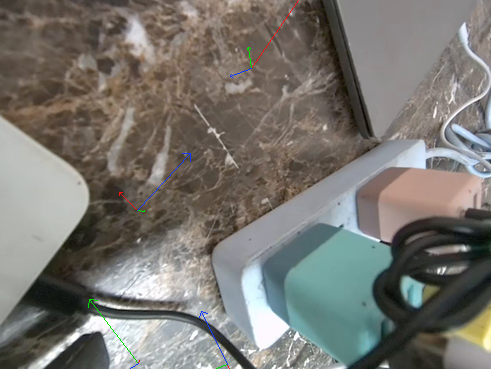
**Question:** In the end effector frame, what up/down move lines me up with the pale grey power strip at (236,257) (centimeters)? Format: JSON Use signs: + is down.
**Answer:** {"down_cm": -0.7}

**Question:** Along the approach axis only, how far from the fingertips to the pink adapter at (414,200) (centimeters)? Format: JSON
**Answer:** {"result_cm": 5.8}

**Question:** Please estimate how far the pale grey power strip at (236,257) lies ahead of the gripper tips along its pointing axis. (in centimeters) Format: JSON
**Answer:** {"result_cm": 3.4}

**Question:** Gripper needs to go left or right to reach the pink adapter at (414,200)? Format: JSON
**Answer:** {"result": "right"}

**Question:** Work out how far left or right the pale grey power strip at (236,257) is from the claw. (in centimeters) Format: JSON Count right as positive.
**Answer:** {"right_cm": -0.3}

